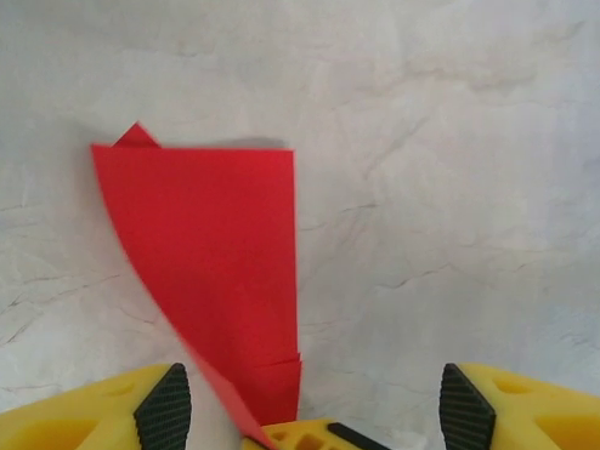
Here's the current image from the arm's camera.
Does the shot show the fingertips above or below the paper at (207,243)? below
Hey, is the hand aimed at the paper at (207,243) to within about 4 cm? no
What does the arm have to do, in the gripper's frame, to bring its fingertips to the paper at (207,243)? left: 4.4 cm, down: 2.9 cm and forward: 10.5 cm
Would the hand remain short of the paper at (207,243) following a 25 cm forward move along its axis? no
